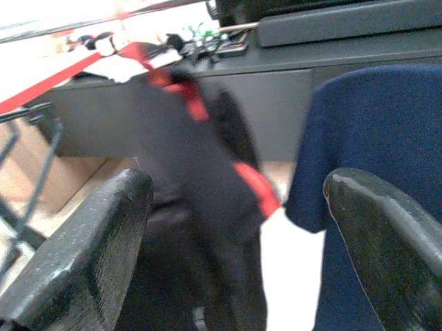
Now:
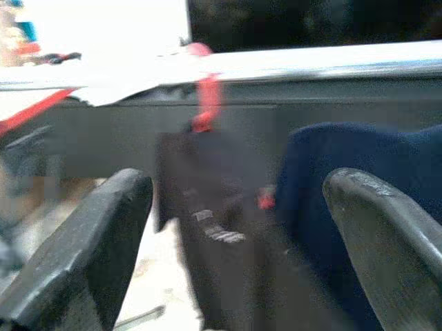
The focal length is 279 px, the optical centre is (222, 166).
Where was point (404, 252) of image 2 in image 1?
on the gripper
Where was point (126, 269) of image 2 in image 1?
on the gripper
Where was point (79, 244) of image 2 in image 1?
on the gripper
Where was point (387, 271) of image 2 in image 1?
on the gripper
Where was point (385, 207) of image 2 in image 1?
on the gripper
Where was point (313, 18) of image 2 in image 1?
out of view
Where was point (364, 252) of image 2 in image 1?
on the gripper
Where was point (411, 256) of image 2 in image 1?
on the gripper
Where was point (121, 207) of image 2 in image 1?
on the gripper
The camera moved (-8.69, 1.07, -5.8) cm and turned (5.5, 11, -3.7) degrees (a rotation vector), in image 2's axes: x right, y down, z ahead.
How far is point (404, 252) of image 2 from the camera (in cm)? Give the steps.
In image 1: it moves with the camera, so can't triangulate
Depth by eye ≈ 6.3 cm
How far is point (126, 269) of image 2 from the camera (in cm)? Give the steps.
In image 1: it moves with the camera, so can't triangulate
Depth by eye ≈ 7.4 cm
